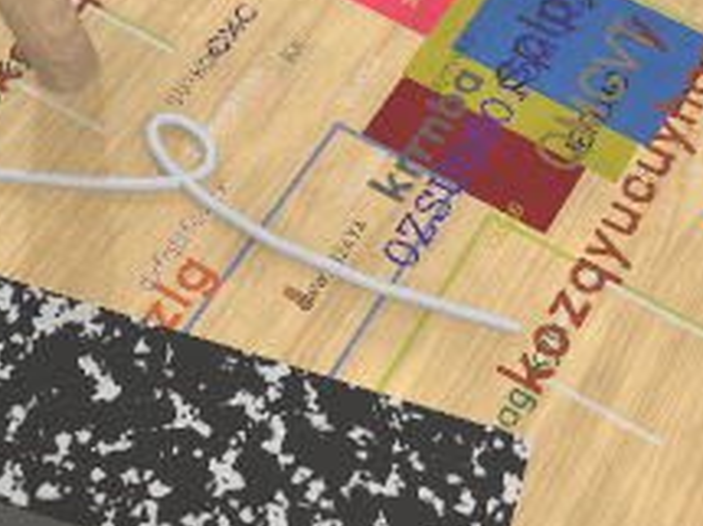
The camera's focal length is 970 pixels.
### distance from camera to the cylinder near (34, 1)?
~392 mm.

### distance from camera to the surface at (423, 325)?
~395 mm.

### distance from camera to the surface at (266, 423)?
~381 mm.

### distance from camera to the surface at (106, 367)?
~393 mm.

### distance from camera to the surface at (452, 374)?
~386 mm.

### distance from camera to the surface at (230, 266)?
~410 mm.

